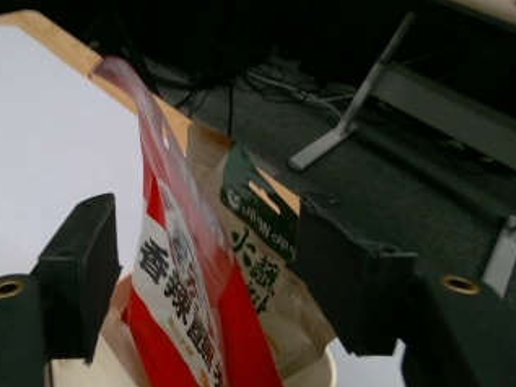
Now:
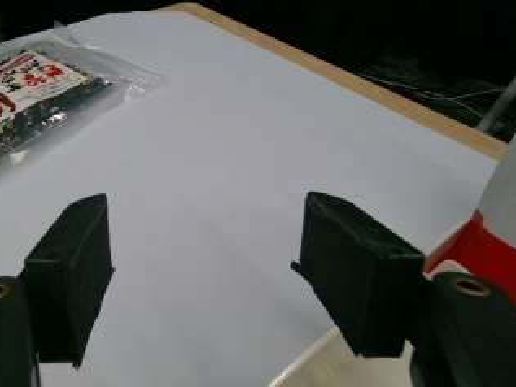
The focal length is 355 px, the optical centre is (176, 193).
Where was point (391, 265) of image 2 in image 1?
on the gripper
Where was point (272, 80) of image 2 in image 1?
[74, 110]
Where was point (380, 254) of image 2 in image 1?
on the gripper
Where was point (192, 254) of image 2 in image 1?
out of view
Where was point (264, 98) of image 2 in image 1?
[58, 130]
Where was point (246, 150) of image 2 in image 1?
[19, 188]
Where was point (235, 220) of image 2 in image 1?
out of view
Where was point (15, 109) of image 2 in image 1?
out of view
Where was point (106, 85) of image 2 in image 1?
out of view
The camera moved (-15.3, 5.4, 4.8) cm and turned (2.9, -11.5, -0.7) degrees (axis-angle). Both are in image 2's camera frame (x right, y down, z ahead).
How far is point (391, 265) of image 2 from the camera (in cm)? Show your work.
In image 1: it moves with the camera, so can't triangulate
Depth by eye ≈ 6.8 cm
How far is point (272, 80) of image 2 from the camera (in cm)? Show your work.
In image 1: (74, 110)
Lens distortion: small
Without the rotation = (74, 110) rotated by (-2.9, 11.5, 0.7) degrees = (149, 131)
Disparity in x = 149 − 272 = -123 px
Pixels from centre = 149 − 176 = -27 px
Depth = (focal length × move right − pixels from centre × move ahead) / disparity = (355 × (-15.3) − (-27) × 4.8) / (-123) = (-5431.5 − (-129.6)) / (-123) = -5301.9 / (-123) = 43.1 cm
